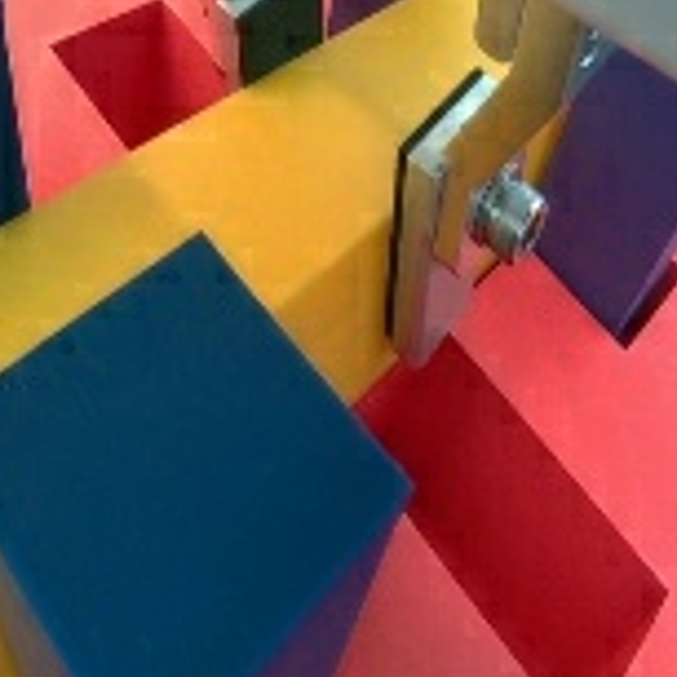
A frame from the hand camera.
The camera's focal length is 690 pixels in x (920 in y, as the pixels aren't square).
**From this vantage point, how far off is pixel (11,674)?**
86 millimeters

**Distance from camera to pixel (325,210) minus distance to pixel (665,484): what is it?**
-36 millimeters

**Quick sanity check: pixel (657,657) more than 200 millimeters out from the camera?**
no

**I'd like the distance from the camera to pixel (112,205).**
104 millimeters

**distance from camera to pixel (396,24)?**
148 millimeters

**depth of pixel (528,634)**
170 millimeters

